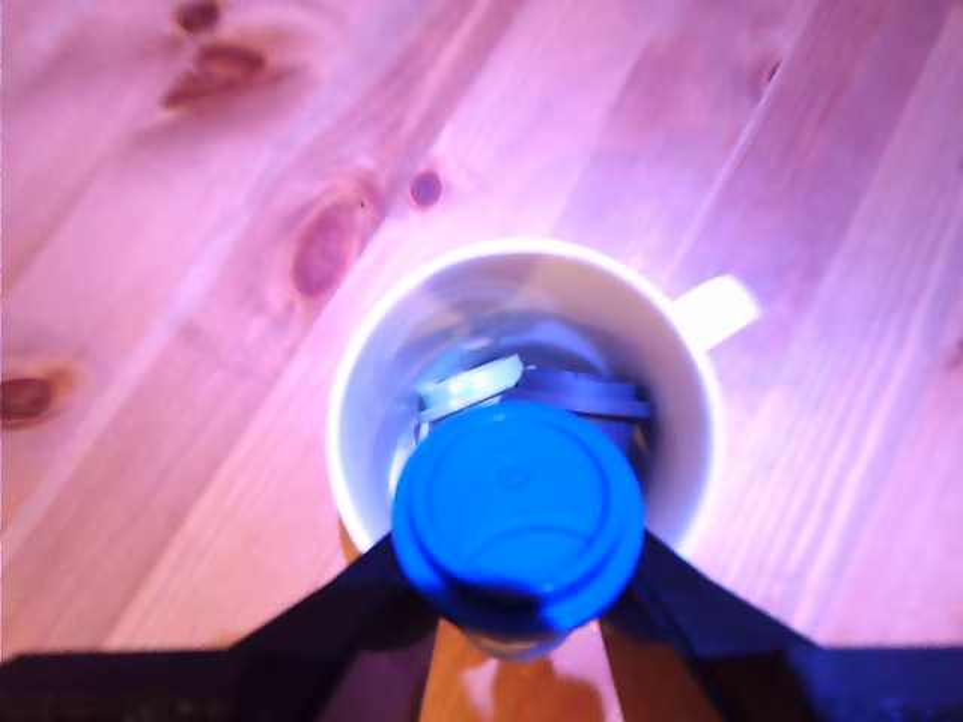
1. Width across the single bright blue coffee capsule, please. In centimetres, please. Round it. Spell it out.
Three centimetres
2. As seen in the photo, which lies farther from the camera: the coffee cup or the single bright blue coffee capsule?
The coffee cup
